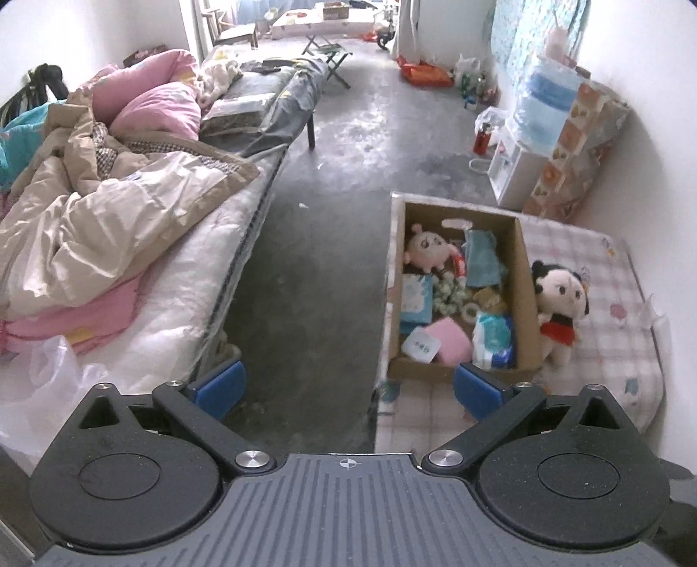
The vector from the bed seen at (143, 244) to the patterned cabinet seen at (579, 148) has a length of 121.9 cm.
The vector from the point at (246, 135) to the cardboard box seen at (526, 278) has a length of 79.3 cm.
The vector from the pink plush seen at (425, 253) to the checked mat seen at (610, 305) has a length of 54.0 cm.
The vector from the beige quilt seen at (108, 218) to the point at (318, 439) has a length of 80.7 cm.
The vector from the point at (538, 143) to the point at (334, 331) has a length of 107.5 cm.
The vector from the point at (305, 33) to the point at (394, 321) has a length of 240.5 cm.
